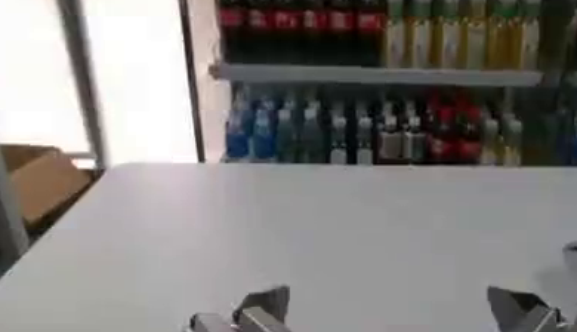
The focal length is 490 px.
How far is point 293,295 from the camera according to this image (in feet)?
1.271

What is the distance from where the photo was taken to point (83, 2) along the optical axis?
6.459ft

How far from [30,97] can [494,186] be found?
6.866 feet

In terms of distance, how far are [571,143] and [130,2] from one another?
1.620 m

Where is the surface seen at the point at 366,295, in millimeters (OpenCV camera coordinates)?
(62, 103, 381)

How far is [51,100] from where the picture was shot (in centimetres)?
215.9

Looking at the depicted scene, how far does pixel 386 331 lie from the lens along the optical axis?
1.129ft

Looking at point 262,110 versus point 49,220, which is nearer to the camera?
point 262,110

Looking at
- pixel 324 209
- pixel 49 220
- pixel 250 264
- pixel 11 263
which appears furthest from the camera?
pixel 49 220

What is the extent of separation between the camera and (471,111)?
1.330 m

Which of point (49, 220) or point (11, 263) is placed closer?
point (11, 263)

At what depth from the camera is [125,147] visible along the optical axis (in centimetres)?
219.1

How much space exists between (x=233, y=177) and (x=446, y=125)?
91.1 cm

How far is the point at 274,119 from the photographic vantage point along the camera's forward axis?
4.656ft

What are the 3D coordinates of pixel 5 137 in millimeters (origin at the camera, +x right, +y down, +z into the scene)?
(-1183, -120, 2264)

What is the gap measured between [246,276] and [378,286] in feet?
0.359

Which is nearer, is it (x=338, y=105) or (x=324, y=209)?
(x=324, y=209)

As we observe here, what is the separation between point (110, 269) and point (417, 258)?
262mm

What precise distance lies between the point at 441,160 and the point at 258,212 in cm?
98.8

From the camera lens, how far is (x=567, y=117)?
1183 millimetres

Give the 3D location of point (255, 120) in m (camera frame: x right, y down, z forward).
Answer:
(-0.090, -0.129, 1.443)

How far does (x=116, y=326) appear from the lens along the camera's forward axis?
0.369 metres

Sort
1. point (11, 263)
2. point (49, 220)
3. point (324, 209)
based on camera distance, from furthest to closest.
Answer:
point (49, 220) → point (11, 263) → point (324, 209)
